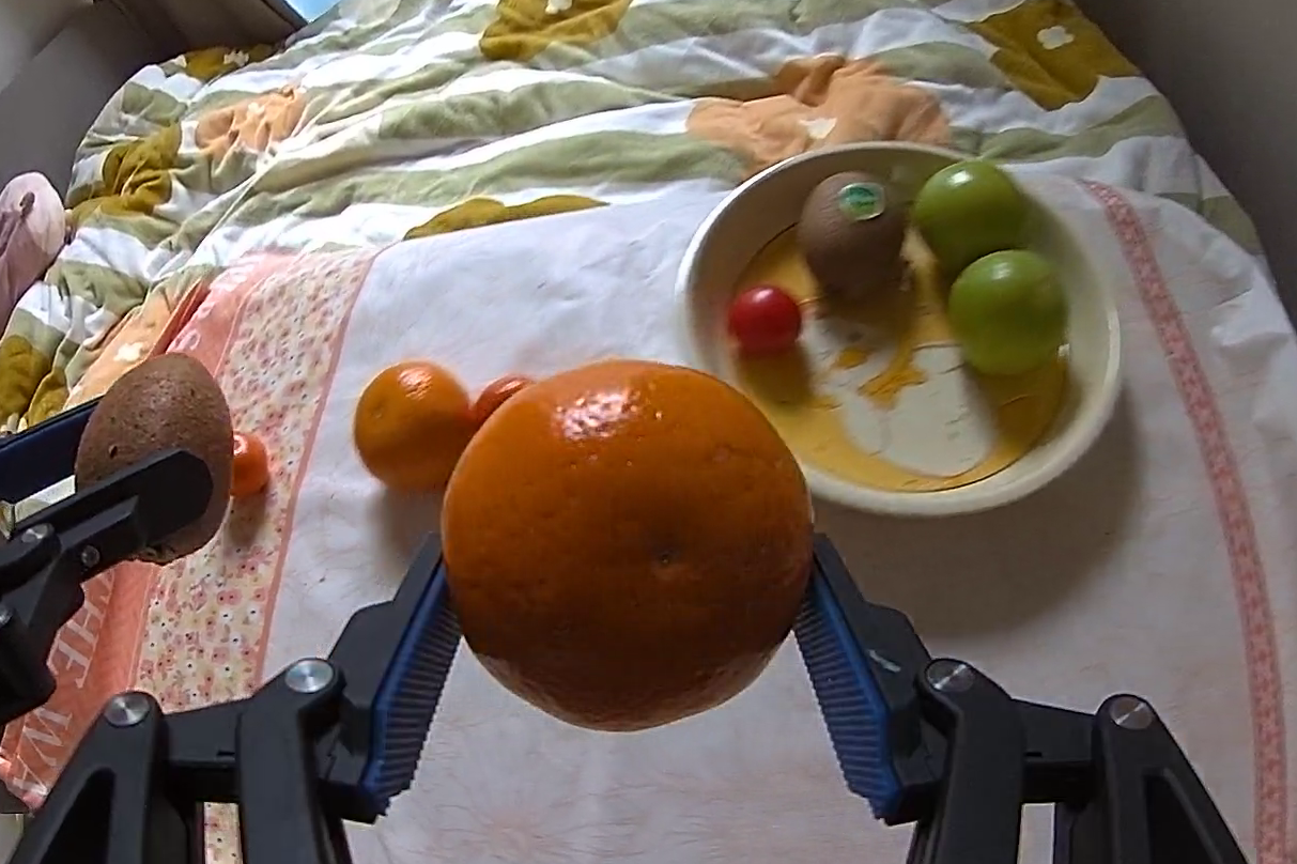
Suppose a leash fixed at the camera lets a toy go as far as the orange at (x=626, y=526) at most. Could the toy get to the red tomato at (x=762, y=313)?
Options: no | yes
no
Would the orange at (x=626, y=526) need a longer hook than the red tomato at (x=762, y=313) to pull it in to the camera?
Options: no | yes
no
